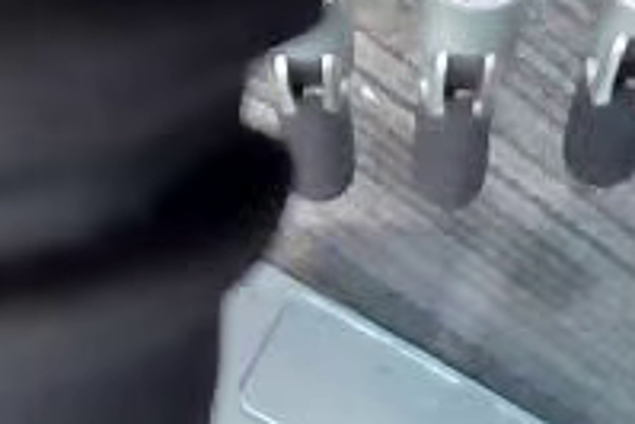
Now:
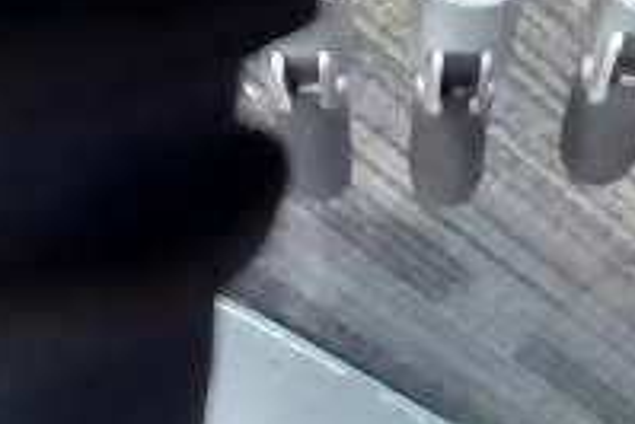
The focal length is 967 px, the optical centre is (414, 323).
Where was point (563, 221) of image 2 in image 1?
out of view
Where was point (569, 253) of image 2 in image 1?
out of view
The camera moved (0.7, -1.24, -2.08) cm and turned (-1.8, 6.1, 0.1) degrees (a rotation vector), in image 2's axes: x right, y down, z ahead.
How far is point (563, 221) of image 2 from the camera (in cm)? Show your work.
Match in image 1: out of view, so can't triangulate
Estimated depth ≈ 48.4 cm
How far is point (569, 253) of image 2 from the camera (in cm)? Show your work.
Match in image 1: out of view, so can't triangulate
Estimated depth ≈ 49.3 cm
